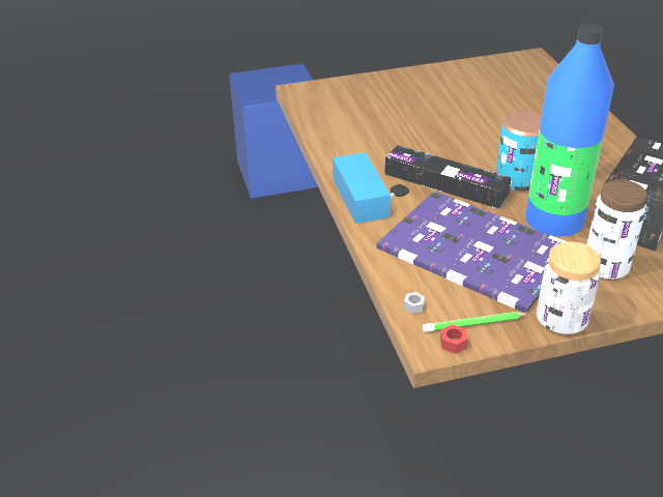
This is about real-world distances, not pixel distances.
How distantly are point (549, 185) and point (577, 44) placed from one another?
0.208 metres

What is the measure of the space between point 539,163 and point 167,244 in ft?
4.905

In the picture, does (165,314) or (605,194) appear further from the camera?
(165,314)

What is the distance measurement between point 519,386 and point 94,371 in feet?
3.419

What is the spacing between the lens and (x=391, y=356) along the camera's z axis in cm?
213.9

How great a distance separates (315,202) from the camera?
2.661 m

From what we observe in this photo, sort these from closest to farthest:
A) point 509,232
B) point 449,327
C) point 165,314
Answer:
point 449,327
point 509,232
point 165,314

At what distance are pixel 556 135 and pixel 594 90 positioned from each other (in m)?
0.081

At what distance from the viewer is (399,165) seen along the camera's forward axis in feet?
4.546

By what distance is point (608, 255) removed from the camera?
3.837 ft

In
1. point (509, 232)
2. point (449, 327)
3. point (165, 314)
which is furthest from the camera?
point (165, 314)

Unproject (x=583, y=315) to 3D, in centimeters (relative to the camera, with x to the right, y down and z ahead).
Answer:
(32.3, 8.5, 109.3)

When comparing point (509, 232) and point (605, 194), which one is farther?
point (509, 232)

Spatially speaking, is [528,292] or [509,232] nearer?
[528,292]

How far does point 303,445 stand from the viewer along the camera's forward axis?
192.5 cm

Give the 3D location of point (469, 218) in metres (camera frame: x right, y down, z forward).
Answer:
(0.210, -0.045, 1.299)

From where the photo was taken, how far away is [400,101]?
160.3 cm

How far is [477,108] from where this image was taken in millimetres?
1581

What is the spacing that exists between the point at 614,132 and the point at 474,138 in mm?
249

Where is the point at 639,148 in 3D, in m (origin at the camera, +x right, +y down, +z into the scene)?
(0.470, -0.152, 1.304)

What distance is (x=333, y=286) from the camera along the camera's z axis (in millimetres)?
2350

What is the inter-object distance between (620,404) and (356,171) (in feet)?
3.427

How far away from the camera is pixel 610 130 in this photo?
4.963 feet
